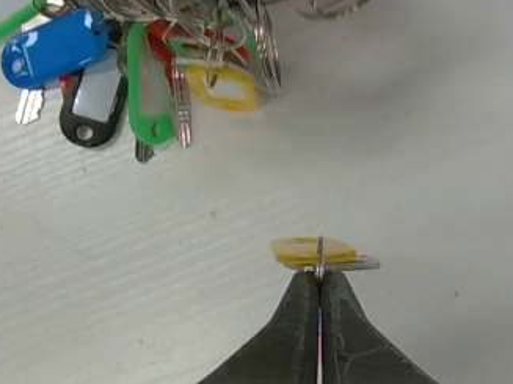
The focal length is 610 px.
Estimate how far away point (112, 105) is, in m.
0.244
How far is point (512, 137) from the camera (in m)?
0.257
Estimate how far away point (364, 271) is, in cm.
25.3
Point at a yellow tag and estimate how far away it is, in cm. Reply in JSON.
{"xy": [232, 90], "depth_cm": 24.5}
